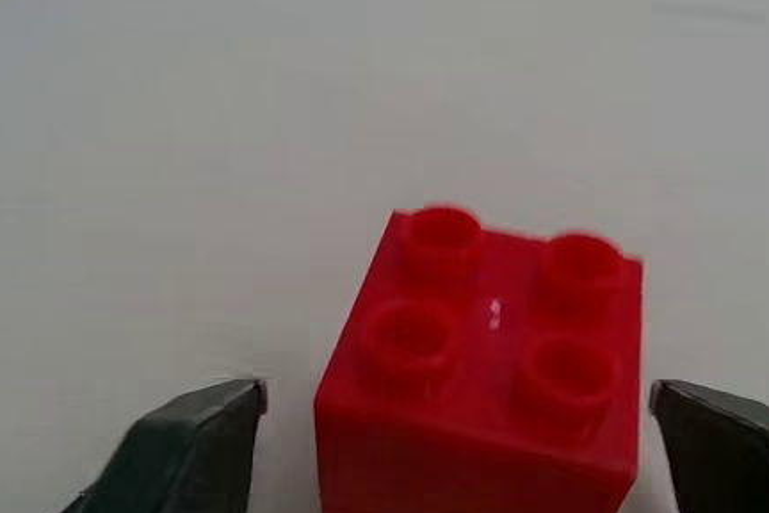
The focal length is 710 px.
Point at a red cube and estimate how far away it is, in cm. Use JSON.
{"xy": [477, 396], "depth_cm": 7.7}
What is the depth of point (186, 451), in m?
0.069
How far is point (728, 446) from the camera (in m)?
0.079
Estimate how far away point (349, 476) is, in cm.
8.2
